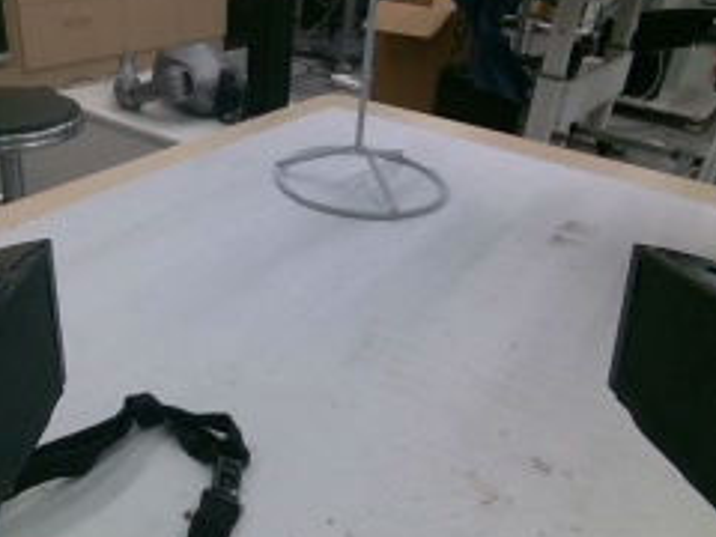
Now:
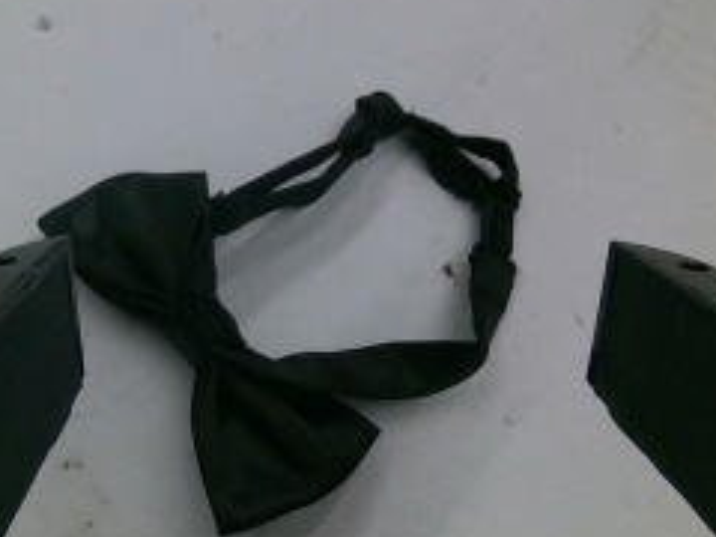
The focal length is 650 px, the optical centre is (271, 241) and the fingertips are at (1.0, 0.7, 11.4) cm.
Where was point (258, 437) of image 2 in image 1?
out of view
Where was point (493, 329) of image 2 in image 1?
out of view
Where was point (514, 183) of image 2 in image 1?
[238, 442]
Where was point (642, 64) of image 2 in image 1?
[356, 361]
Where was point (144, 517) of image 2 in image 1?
out of view
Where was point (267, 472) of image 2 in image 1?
out of view
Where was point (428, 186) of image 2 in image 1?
[180, 457]
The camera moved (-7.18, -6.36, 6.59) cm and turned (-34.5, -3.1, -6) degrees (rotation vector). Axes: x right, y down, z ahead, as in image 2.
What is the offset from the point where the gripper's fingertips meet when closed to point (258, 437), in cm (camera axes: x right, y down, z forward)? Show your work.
Match in image 1: out of view, so can't triangulate
Depth by eye ≈ 14.9 cm
Right of the camera = (x − centre x) × depth ÷ focal length = (258 − 271) × 14.9 ÷ 650 = -0.3 cm
Down from the camera = (y − centre y) × depth ÷ focal length = (437 − 241) × 14.9 ÷ 650 = 4.5 cm
Offset = (right, down, depth) − fingertips = (-0.3, 4.5, 14.9) − (1.0, 0.7, 11.4) = (-1.3, 3.8, 3.5) cm
Between the fingers? no
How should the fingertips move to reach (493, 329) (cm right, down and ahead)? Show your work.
Match in image 1: out of view, so can't triangulate
Depth by eye ≈ 17.6 cm
Right of the camera = (x − centre x) × depth ÷ focal length = (493 − 271) × 17.6 ÷ 650 = 6.0 cm
Down from the camera = (y − centre y) × depth ÷ focal length = (329 − 241) × 17.6 ÷ 650 = 2.4 cm
Offset = (right, down, depth) − fingertips = (6.0, 2.4, 17.6) − (1.0, 0.7, 11.4) = (5.0, 1.7, 6.2) cm
Between the fingers? no
